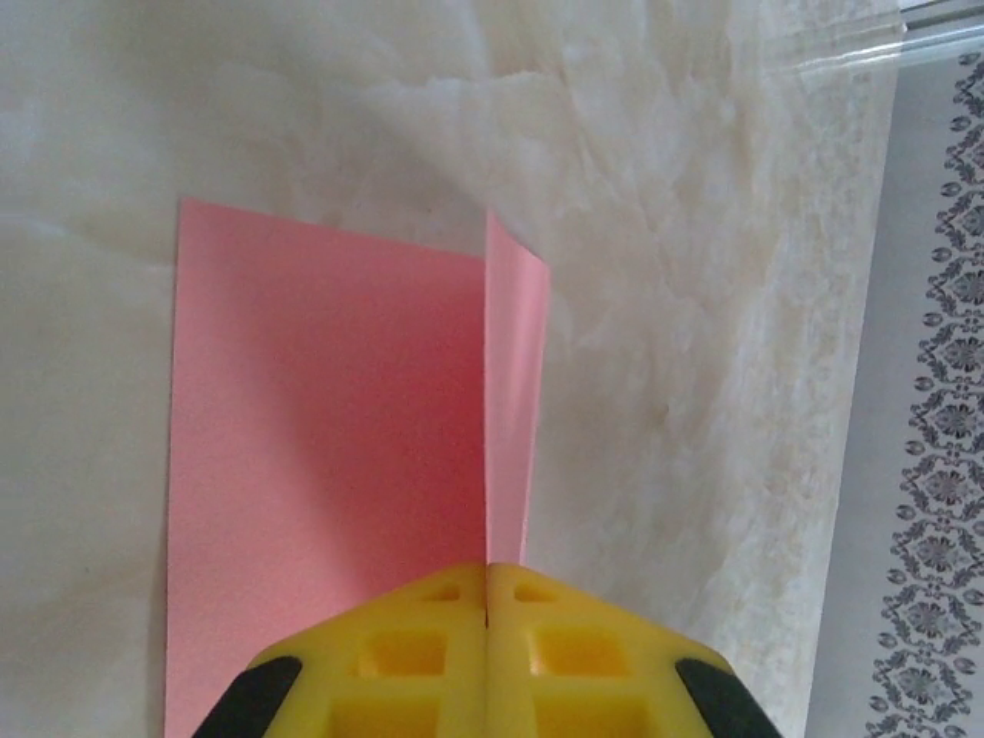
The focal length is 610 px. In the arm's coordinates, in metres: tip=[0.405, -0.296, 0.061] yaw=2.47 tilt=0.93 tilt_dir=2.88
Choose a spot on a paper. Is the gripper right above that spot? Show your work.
Paper: pixel (332, 462)
Where the gripper would land: (318, 527)
Offset right in the picture ≈ 0.004 m
Offset up in the picture ≈ 0.012 m
Picture right, in the arm's axes = (cos(yaw), sin(yaw)) = (cos(2.47), sin(2.47)) = (-0.783, 0.622)
Picture up, in the arm's axes = (-sin(yaw), cos(yaw)) = (-0.622, -0.783)
Move = offset right * picture right + offset up * picture up = 0.004 * (-0.783, 0.622) + 0.012 * (-0.622, -0.783) = (-0.011, -0.007) m
Target = tip + move = (0.405, -0.296) + (-0.011, -0.007) = (0.394, -0.303) m
Distance to move = sqrt((-0.011)^2 + (-0.007)^2) = 0.013 m
Lined up (within 0.02 m)? 0.013 < 0.02, so yes
